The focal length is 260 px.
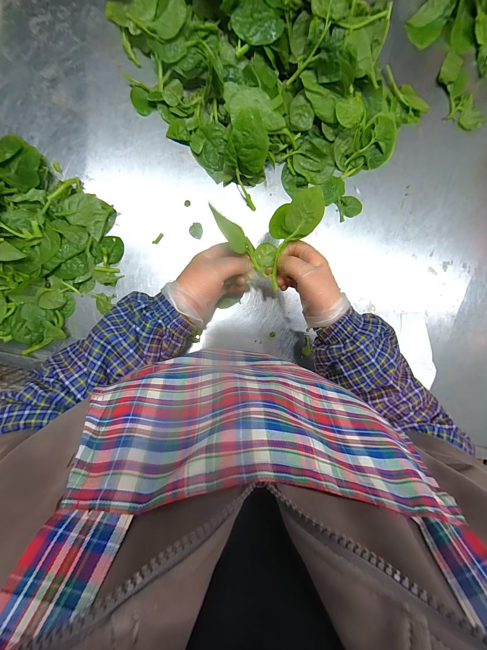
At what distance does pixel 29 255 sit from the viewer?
15.58 inches

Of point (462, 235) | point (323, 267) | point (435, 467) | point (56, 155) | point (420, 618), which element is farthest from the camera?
point (462, 235)

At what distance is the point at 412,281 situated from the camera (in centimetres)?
49.3

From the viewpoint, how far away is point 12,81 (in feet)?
1.312

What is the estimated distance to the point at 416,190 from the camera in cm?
47.6

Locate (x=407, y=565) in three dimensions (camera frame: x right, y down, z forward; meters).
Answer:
(0.088, 0.130, 0.138)

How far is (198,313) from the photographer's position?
325mm

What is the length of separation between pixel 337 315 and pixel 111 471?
0.272 metres

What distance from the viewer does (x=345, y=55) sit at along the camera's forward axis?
38.3 cm

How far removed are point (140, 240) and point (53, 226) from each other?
0.125 meters

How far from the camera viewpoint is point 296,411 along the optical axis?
0.208 metres

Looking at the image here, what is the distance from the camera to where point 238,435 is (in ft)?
0.558

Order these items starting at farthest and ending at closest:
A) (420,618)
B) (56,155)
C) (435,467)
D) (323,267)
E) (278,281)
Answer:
1. (56,155)
2. (278,281)
3. (323,267)
4. (435,467)
5. (420,618)

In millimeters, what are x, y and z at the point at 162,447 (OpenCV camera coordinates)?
(-55, 84, 174)

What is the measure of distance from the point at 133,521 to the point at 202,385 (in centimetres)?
10.4

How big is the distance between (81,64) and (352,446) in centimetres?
65.3

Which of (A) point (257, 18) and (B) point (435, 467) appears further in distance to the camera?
(A) point (257, 18)

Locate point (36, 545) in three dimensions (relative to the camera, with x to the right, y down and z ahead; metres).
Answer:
(-0.097, 0.104, 0.121)

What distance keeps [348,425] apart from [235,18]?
1.854 feet

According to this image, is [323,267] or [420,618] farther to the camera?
[323,267]

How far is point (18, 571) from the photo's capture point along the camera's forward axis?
4.50 inches

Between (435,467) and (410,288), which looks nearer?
(435,467)

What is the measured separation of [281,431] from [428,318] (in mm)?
470
